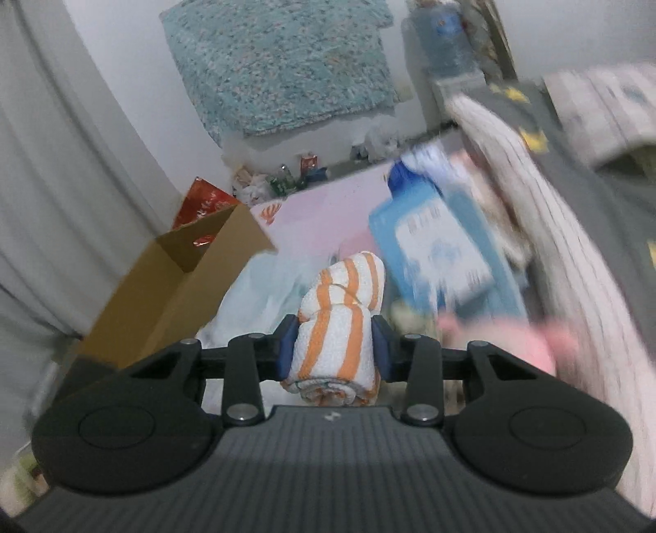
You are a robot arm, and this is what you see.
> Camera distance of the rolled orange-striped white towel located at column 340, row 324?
12.2 centimeters.
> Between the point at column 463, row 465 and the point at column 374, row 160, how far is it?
176.9 centimeters.
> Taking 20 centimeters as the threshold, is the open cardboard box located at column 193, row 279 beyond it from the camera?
Yes.
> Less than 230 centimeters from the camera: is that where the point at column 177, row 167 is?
Yes.
